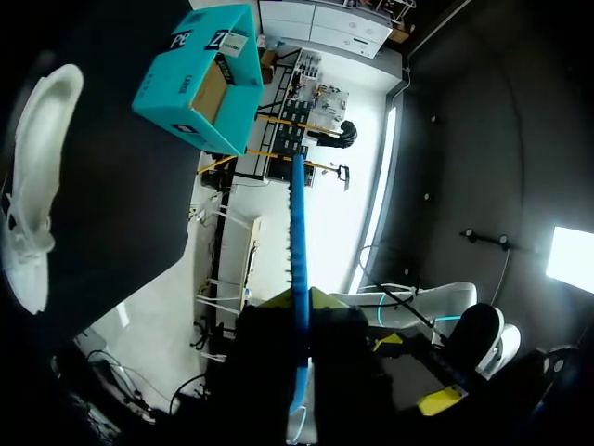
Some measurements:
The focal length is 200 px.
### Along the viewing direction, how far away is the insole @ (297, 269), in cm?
8

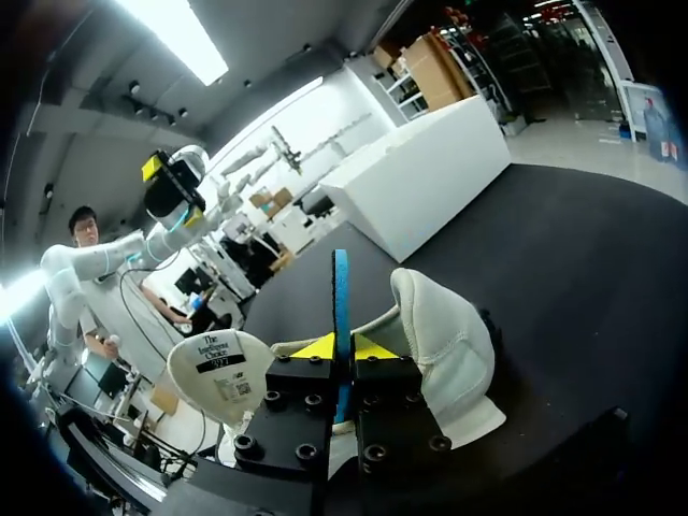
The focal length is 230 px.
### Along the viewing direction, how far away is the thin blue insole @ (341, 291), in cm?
10

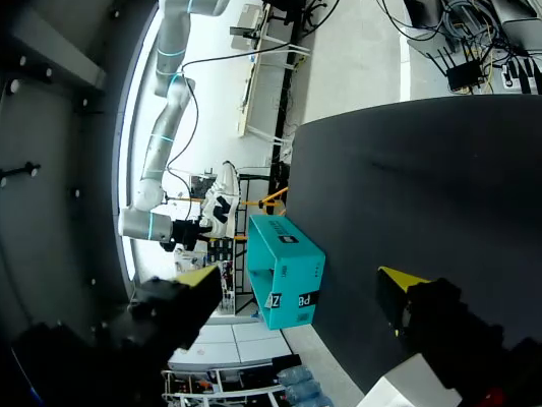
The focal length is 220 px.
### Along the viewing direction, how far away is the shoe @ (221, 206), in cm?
74

